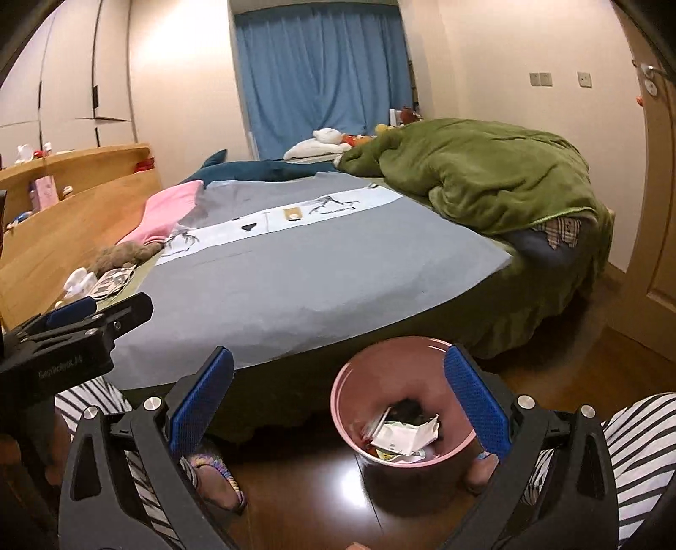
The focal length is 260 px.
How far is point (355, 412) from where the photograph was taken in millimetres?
461

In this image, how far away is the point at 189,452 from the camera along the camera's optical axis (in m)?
0.065

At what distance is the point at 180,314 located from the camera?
1.480 ft

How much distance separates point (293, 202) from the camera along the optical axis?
1.061 metres

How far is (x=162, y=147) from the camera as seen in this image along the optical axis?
4.279ft

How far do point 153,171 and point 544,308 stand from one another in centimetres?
212.5

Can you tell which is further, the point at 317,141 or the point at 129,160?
the point at 317,141

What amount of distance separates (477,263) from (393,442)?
388mm

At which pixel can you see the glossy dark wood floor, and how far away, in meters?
(304, 499), 0.422 meters

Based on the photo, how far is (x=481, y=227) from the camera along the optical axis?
515 millimetres

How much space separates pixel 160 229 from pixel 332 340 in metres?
0.916

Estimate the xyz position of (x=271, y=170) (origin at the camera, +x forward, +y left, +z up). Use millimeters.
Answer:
(1474, 410, 660)

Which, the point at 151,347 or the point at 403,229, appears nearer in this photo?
the point at 151,347

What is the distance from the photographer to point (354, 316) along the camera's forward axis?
0.417 m

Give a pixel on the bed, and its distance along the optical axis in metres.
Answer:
(295, 275), 0.517 metres

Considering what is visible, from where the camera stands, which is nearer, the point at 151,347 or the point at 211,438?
the point at 151,347

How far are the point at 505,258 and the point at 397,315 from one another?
0.233 m

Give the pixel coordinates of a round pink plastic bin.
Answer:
[350, 431]

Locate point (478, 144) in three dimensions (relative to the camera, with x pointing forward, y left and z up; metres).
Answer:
(0.576, -0.391, 0.370)

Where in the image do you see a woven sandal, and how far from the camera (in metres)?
(230, 477), 0.450 metres

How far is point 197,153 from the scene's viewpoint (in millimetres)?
1414
